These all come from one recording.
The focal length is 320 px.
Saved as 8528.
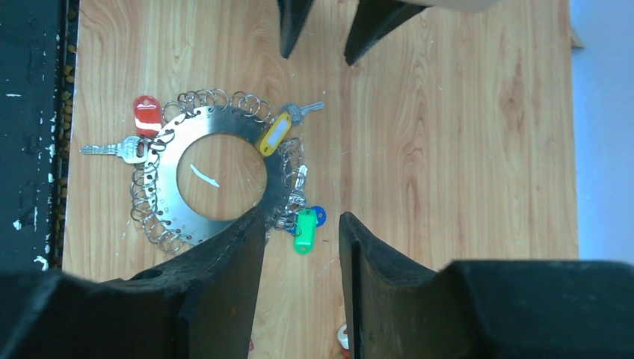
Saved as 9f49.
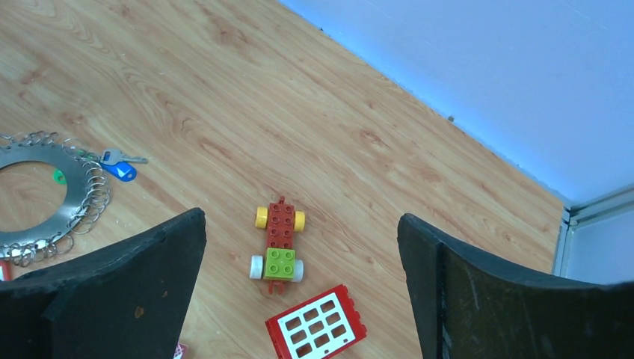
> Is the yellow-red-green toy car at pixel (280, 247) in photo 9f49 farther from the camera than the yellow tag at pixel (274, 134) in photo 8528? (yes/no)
yes
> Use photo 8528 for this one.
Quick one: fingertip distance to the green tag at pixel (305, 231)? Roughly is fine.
195 millimeters
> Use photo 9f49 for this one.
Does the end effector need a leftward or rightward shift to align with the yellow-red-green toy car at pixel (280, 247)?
left
